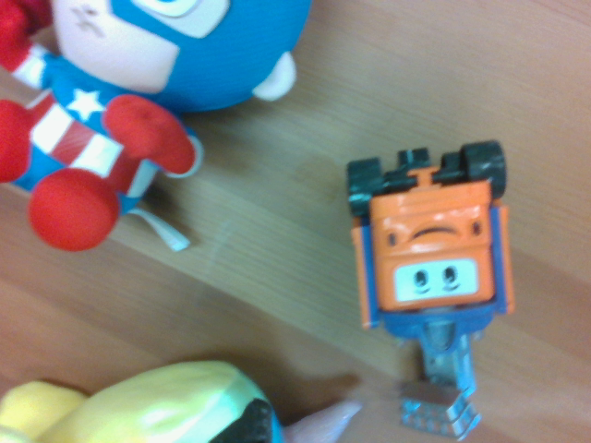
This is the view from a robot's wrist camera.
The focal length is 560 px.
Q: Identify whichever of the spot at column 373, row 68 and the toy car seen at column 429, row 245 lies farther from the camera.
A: spot at column 373, row 68
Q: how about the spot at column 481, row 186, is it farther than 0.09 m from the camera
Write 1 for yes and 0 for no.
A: 1
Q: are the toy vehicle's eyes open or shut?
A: open
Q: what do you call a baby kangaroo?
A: A baby kangaroo is called a joey.
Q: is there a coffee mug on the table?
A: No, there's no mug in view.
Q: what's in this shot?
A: An orange and blue toy vehicle with a face lies on a wooden surface near a red, white and blue plush figure and a partly visible yellow-green soft item.
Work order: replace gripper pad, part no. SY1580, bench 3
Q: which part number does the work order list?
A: The part number is SY1580.
